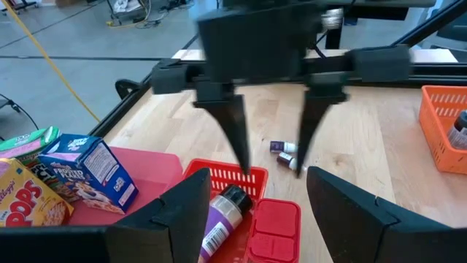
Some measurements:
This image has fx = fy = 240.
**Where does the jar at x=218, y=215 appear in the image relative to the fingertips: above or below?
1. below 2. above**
1

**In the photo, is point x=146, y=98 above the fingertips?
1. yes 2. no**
1

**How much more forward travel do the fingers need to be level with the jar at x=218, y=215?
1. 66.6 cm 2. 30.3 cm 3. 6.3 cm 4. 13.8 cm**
4

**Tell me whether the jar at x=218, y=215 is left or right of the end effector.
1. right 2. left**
2

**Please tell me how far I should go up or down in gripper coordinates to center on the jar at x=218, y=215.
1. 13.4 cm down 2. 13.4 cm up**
1

